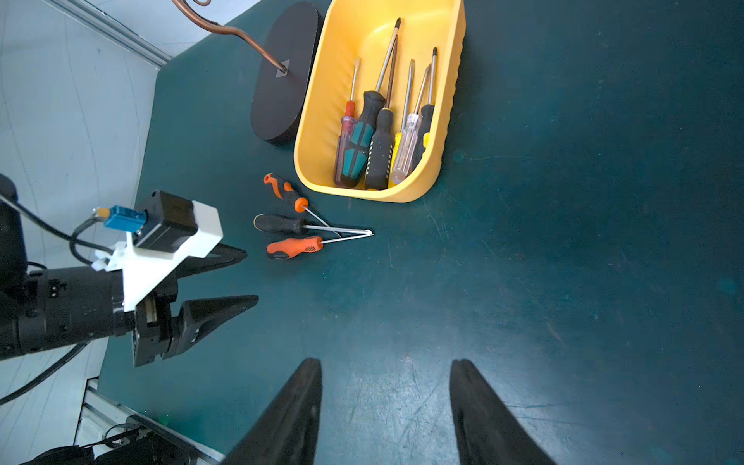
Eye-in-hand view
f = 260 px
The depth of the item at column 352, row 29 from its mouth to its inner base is 6.2 cm.
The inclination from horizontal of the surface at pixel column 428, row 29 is 2 deg.
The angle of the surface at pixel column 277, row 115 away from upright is 88 deg.
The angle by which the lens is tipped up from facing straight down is 29 deg.
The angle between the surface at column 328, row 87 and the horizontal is 76 deg.
